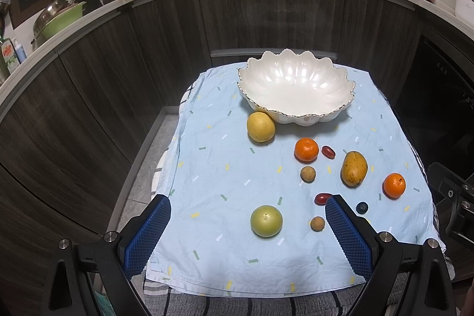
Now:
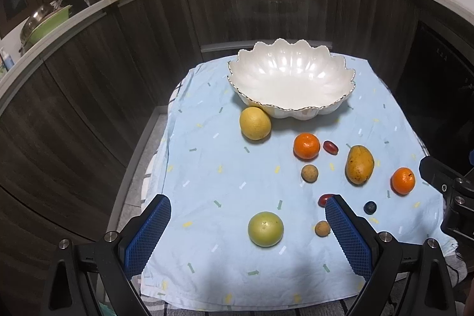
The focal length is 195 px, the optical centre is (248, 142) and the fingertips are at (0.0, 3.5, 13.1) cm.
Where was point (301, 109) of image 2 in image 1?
[303, 116]
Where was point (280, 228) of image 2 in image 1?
[280, 220]
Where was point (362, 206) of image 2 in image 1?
[355, 206]
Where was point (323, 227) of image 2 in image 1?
[318, 222]
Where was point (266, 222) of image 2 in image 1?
[267, 213]
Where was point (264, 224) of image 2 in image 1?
[265, 215]
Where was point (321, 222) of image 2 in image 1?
[316, 217]
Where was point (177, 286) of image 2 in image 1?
[182, 271]
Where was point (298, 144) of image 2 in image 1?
[299, 147]
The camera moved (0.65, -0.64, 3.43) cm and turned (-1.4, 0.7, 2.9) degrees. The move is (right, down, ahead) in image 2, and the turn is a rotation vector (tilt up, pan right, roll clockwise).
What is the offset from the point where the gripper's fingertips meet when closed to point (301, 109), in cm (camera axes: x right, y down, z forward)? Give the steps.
Same point in image 1: (303, 116)
Lens distortion: small
Corrected for the turn = (303, 116) rotated by (1.4, -0.7, -2.9) degrees = (299, 109)
Shift in x = 299 − 301 = -2 px, too small to triangulate
Estimated depth ≈ 31.2 cm
Right of the camera ≈ 8.7 cm
Down from the camera ≈ -5.4 cm
Offset = (right, down, depth) − fingertips = (8.7, -5.4, 31.2) − (0.0, 3.5, 13.1) = (8.7, -8.9, 18.1) cm
Between the fingers? no
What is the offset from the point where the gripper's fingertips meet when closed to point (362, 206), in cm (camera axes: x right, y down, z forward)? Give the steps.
Same point in image 1: (355, 206)
Lens distortion: too large to triangulate
Estimated depth ≈ 25.7 cm
Right of the camera ≈ 18.0 cm
Down from the camera ≈ 10.2 cm
Offset = (right, down, depth) − fingertips = (18.0, 10.2, 25.7) − (0.0, 3.5, 13.1) = (18.0, 6.7, 12.6) cm
Between the fingers? no
